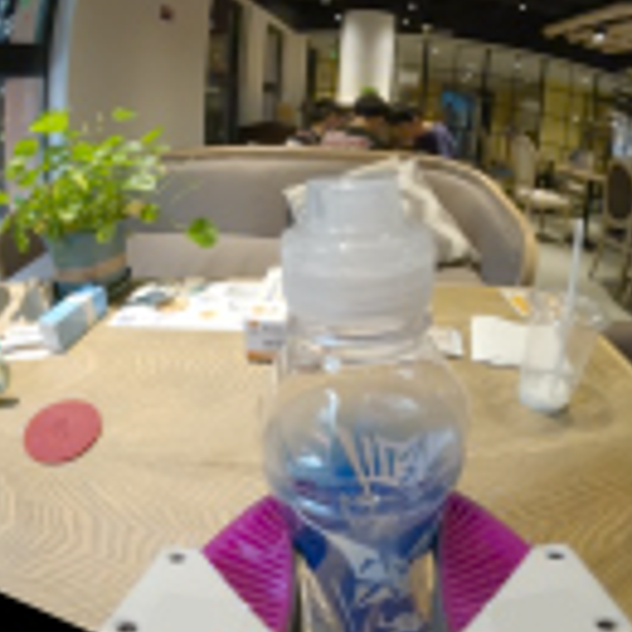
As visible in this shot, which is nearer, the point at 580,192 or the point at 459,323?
the point at 459,323

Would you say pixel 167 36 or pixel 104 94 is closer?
pixel 104 94

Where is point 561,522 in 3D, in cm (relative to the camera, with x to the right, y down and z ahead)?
(18.4, 16.0, 25.8)

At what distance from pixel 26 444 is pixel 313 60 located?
6.37 meters

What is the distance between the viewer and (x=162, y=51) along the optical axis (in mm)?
2374

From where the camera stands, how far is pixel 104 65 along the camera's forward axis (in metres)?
1.76

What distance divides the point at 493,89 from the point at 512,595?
6.66 m

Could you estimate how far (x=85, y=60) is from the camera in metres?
1.57

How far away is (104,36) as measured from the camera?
5.434ft

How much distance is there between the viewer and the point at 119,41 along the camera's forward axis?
181.3 centimetres

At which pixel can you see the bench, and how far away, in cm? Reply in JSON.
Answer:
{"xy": [230, 192], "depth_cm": 163.9}

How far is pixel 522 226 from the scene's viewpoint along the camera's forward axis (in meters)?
1.12

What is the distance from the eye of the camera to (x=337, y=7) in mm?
4323

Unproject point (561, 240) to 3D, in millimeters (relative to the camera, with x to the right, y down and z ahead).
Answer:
(2542, -811, 3867)

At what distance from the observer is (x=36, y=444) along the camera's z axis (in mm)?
324

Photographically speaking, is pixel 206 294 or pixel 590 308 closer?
pixel 590 308

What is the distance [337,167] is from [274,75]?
15.249ft

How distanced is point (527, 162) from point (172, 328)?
4023 millimetres

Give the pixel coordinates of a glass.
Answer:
(551,347)
